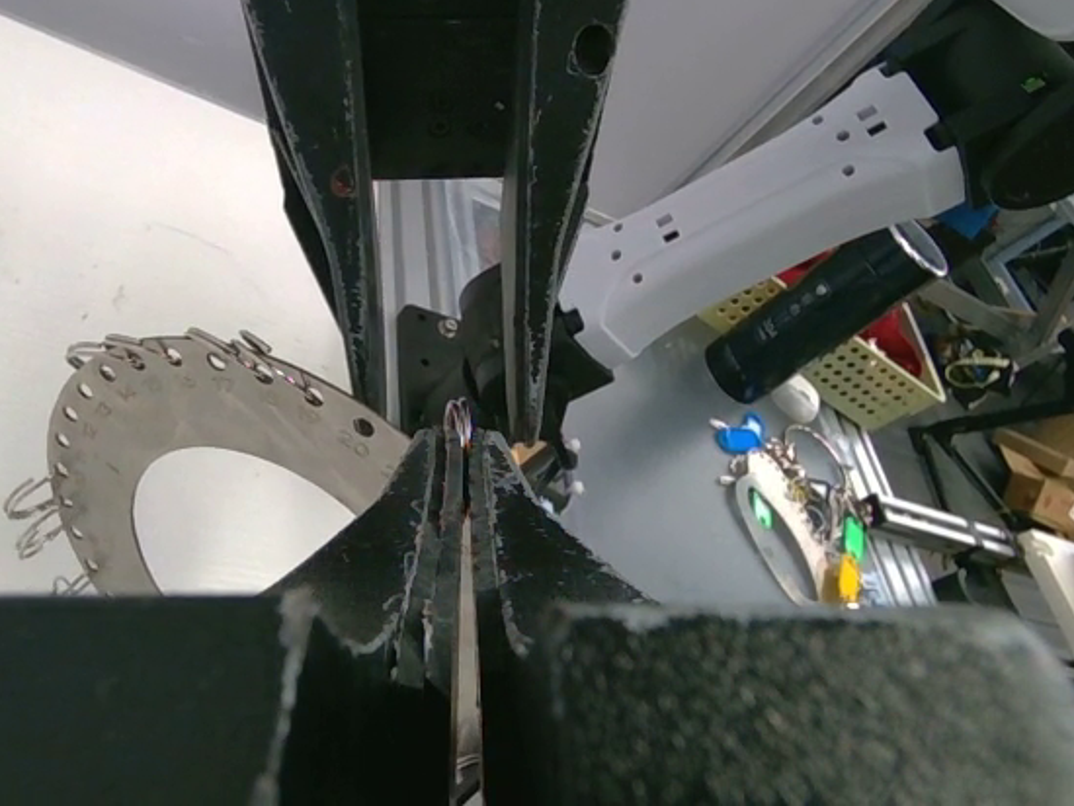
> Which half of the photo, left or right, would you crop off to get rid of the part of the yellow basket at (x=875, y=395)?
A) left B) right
B) right
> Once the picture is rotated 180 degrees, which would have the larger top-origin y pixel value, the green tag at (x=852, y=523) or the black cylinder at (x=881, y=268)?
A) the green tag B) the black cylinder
B) the black cylinder
